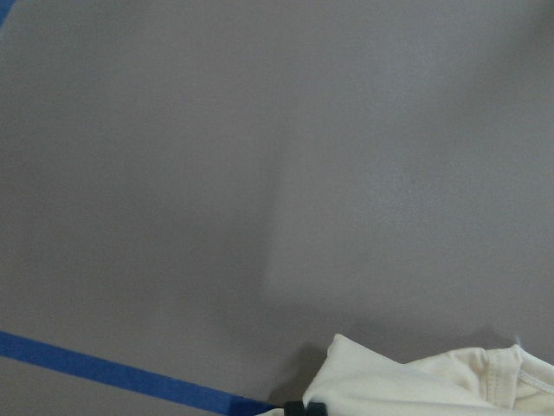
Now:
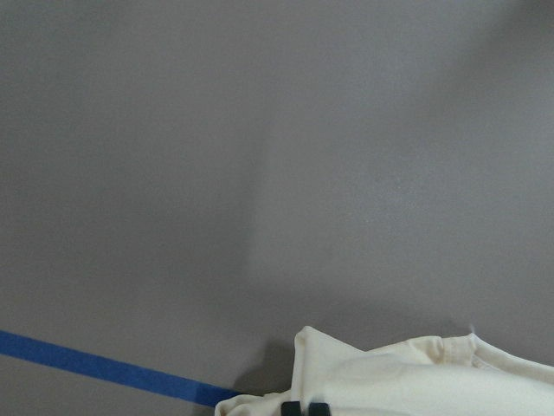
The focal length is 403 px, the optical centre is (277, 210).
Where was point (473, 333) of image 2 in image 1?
[518, 344]
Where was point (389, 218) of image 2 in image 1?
[428, 222]
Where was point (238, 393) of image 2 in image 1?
[273, 407]
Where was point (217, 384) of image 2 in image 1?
[251, 397]
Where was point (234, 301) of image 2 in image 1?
[267, 309]
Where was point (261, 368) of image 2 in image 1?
[296, 380]
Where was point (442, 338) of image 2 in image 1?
[486, 350]
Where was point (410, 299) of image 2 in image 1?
[451, 308]
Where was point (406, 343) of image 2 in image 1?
[447, 355]
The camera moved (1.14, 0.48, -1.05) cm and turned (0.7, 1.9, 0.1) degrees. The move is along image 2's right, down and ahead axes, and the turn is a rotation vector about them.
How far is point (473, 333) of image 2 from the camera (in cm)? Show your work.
Match in image 1: (518, 344)
Lens distortion: small
With the camera's turn undone = (518, 344) rotated by (-0.7, -1.9, -0.1) degrees = (501, 346)
Disparity in x = 501 - 473 = 28 px
Pixels from centre = 501 - 277 = 224 px
Depth = (focal length × move right - pixels from centre × move ahead) / disparity = (403 × 1.14 - 224 × (-1.05)) / 28 = (459.42 - (-235.2)) / 28 = 694.62 / 28 = 24.8 cm
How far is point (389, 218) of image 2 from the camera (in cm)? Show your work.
Match in image 1: (428, 222)
Lens distortion: small
With the camera's turn undone = (428, 222) rotated by (-0.7, -1.9, -0.1) degrees = (413, 227)
Disparity in x = 413 - 389 = 24 px
Pixels from centre = 413 - 277 = 136 px
Depth = (focal length × move right - pixels from centre × move ahead) / disparity = (403 × 1.14 - 136 × (-1.05)) / 24 = (459.42 - (-142.8)) / 24 = 602.22 / 24 = 25.1 cm
